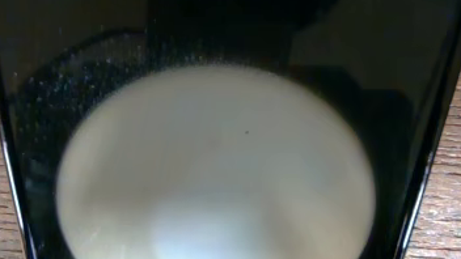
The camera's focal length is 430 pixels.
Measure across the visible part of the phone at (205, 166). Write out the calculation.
Real size ≈ 7.1 cm
Opposite edges: (7, 166), (430, 166)
Apparent size = 430 − 7 = 423 px
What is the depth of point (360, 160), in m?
0.069
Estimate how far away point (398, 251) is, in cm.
7.9
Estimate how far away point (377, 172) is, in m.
0.070
